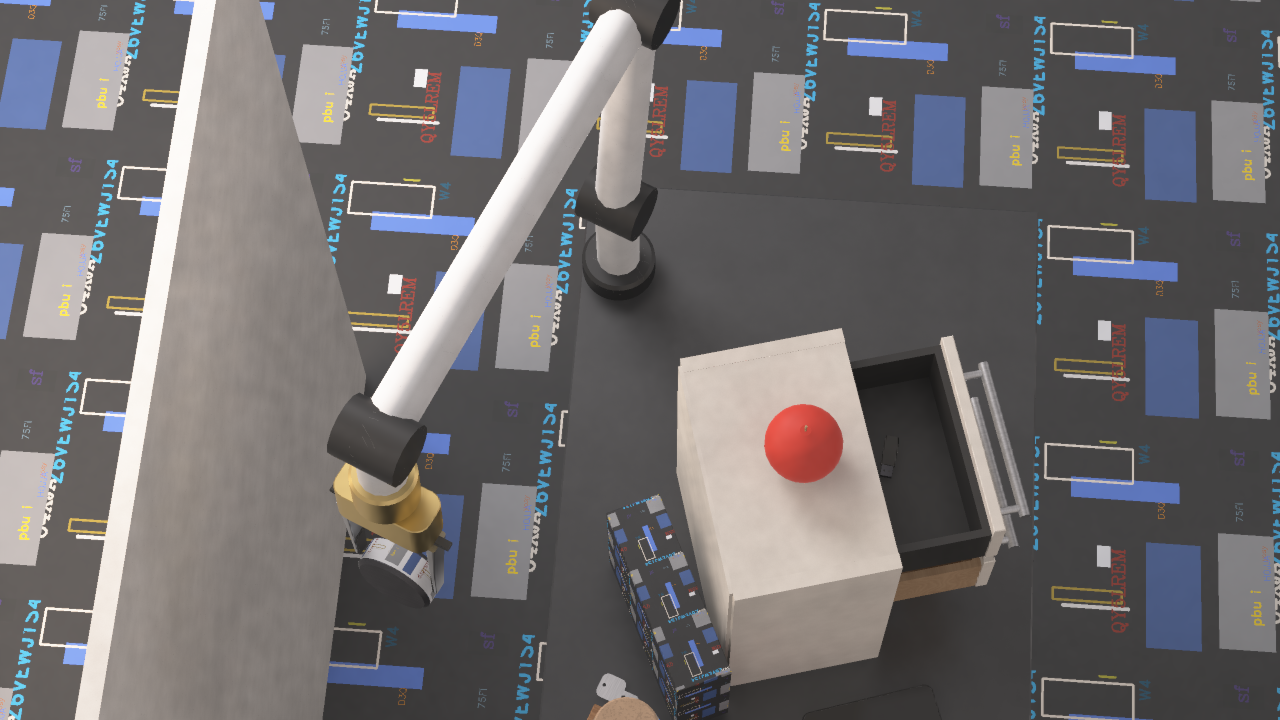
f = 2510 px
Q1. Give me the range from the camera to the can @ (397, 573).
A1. 8.3 feet.

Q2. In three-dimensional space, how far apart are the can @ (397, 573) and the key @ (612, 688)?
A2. 1.0 feet.

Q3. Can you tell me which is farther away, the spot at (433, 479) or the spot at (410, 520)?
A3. The spot at (433, 479).

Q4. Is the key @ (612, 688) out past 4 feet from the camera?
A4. Yep.

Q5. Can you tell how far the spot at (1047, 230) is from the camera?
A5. 11.9 feet.

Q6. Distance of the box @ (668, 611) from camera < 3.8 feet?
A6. Nope.

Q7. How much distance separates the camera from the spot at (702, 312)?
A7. 9.4 feet.

